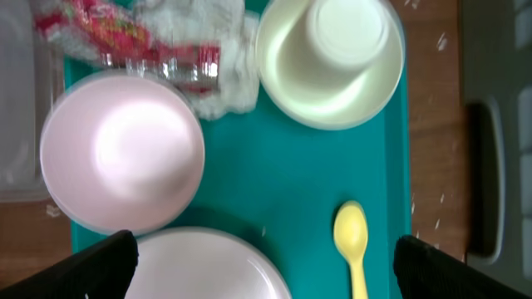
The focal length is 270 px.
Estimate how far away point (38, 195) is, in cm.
24.2
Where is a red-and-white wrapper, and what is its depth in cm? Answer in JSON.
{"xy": [108, 37], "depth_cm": 20.8}
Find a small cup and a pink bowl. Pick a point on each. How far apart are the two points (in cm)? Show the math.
Small cup: pixel (345, 33), depth ≈ 17.2 cm
Pink bowl: pixel (123, 149), depth ≈ 23.7 cm
Gap across the image ≈ 19.1 cm
Depth gap = 23.7 - 17.2 = 6.5 cm
Distance = √(gap across the image² + depth gap²) = √(19.1² + 6.5²) = 20.2 cm
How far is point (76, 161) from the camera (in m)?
0.212
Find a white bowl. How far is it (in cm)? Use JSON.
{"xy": [287, 90], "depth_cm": 20.6}
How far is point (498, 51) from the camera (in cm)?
23.6
